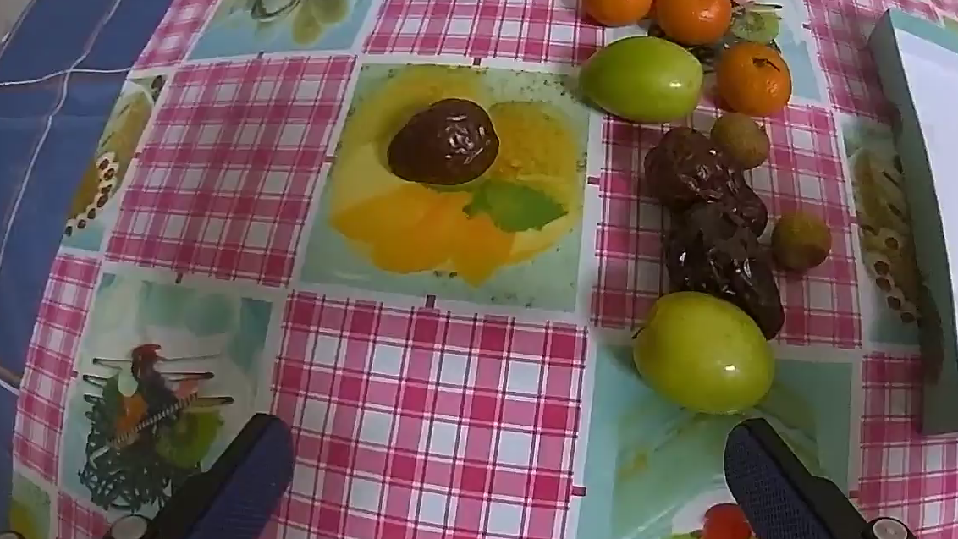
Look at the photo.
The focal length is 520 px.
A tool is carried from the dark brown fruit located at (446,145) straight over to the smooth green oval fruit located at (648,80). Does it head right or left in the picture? Right.
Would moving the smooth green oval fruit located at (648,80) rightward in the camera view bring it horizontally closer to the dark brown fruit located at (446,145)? No.
